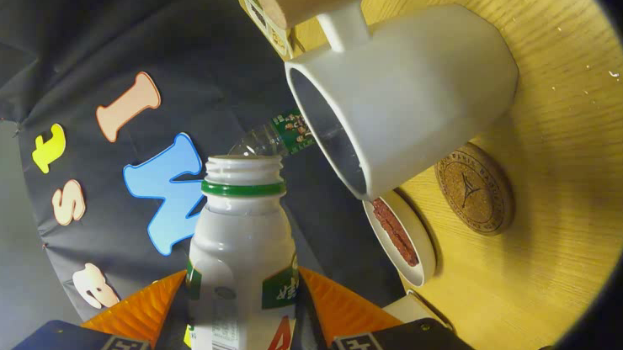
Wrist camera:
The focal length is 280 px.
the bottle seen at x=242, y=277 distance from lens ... 10cm
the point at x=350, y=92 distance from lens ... 8cm
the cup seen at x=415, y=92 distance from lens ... 8cm
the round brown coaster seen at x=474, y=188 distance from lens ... 14cm
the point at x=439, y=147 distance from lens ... 9cm
